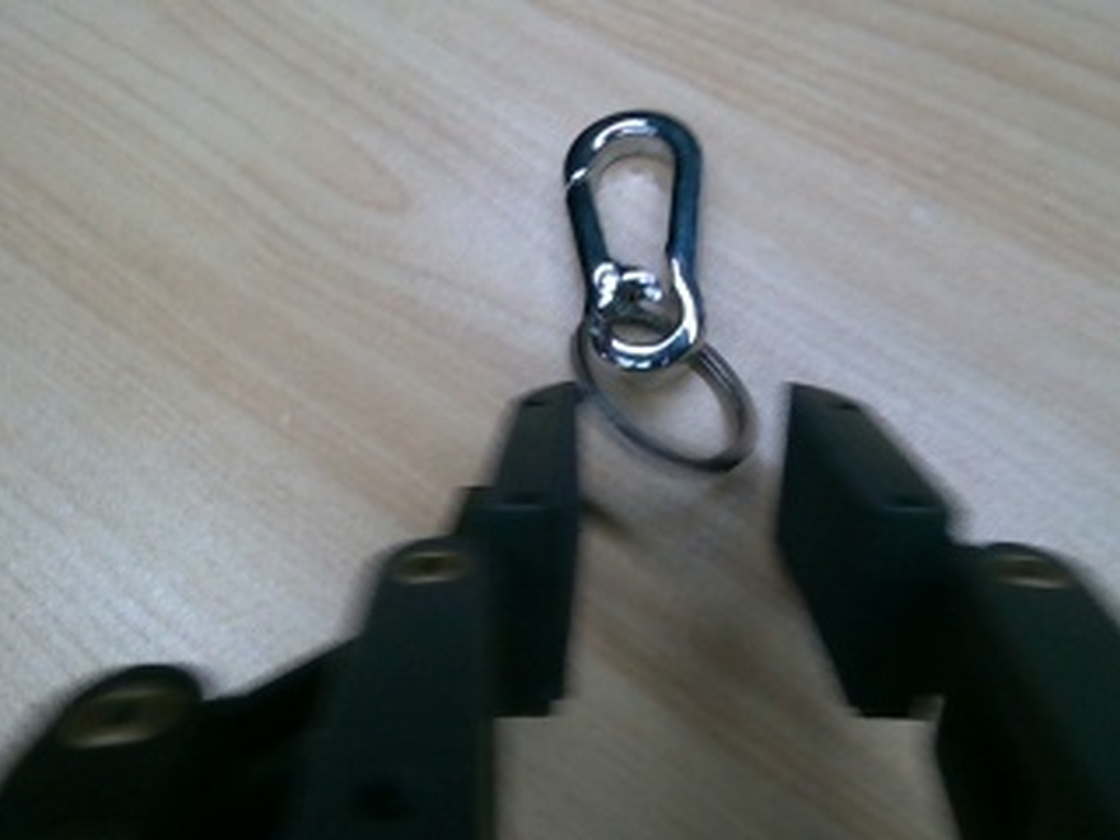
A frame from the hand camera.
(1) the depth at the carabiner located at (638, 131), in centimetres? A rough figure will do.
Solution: 13 centimetres.
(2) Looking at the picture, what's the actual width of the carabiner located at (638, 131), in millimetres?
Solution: It measures about 19 millimetres.
